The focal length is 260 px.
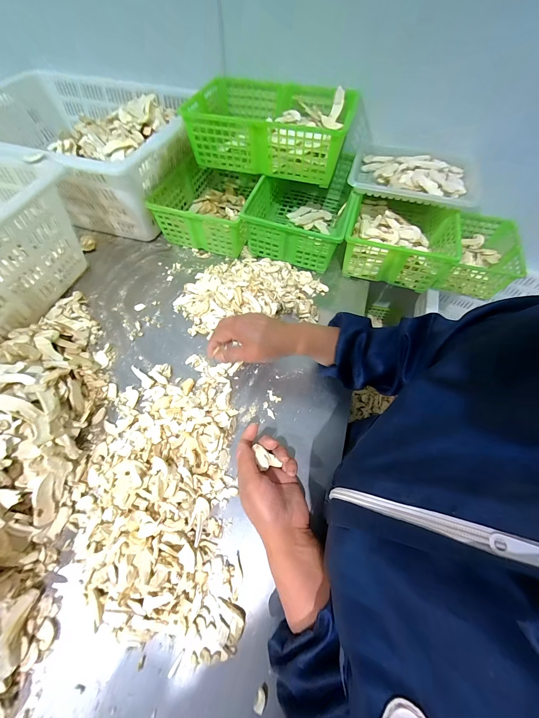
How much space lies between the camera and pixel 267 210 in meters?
0.67

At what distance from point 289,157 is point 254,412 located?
53.7 centimetres

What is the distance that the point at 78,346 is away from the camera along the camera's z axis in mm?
481

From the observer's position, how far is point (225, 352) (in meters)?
0.42

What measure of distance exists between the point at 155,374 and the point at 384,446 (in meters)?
0.39

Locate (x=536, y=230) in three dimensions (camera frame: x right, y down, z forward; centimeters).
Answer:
(70.8, -34.1, 70.1)

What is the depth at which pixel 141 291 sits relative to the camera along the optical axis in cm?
57.7

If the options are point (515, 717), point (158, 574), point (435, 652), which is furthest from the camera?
point (158, 574)

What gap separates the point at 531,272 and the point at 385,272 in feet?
1.86

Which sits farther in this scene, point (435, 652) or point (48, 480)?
point (48, 480)

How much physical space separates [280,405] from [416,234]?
469mm

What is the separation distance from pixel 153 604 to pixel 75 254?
0.62 metres

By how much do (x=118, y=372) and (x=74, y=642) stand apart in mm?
354

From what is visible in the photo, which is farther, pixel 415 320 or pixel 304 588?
pixel 415 320

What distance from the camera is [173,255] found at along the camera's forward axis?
635mm

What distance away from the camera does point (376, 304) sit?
1058 millimetres

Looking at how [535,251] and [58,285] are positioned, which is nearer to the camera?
[58,285]

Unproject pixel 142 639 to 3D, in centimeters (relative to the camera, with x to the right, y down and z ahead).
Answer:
(-14.7, 32.5, 30.5)

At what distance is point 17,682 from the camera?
0.29 metres

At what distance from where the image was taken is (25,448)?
353mm

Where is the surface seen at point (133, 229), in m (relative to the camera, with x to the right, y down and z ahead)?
(-0.317, -0.303, 0.617)

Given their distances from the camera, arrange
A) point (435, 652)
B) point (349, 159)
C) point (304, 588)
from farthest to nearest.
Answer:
point (349, 159) → point (304, 588) → point (435, 652)

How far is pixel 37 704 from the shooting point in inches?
11.24
